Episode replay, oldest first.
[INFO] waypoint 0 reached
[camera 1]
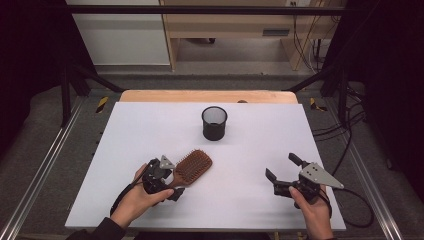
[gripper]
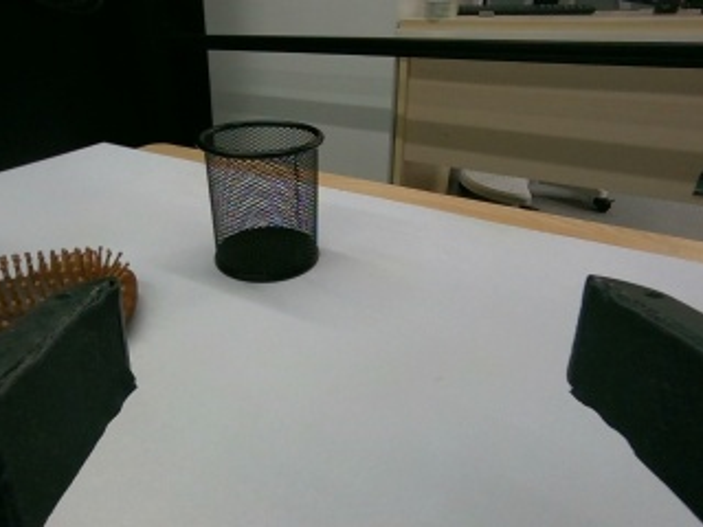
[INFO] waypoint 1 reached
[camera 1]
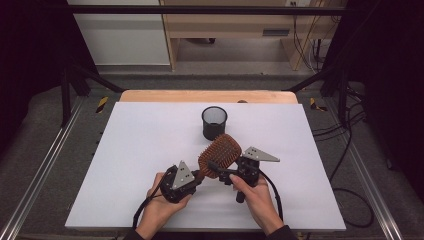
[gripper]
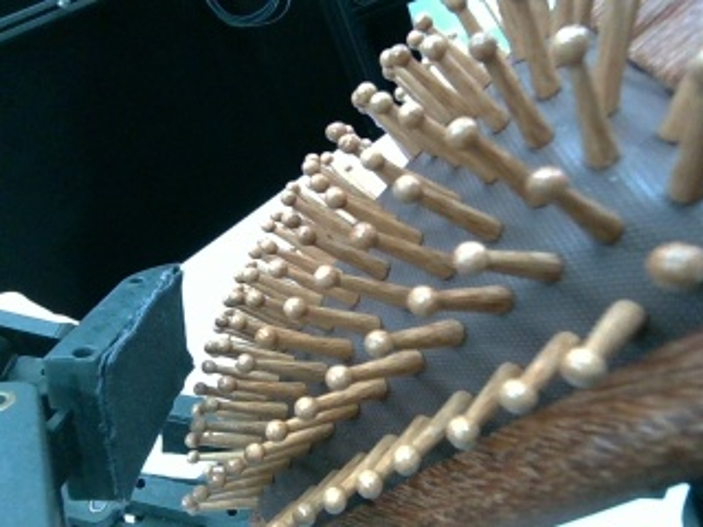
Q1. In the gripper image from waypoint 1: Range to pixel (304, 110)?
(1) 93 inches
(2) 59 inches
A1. (2)

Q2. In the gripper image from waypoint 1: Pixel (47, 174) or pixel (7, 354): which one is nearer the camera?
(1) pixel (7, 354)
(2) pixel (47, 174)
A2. (1)

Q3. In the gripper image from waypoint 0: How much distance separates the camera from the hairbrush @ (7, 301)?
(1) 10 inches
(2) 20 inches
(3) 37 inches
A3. (1)

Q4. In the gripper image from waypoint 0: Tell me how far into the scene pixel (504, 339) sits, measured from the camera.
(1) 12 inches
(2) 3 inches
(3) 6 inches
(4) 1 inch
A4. (1)

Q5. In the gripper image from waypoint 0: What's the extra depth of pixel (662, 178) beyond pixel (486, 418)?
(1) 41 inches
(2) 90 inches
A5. (1)

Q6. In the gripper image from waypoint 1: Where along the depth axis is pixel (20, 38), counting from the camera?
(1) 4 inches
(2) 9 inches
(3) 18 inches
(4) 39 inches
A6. (4)

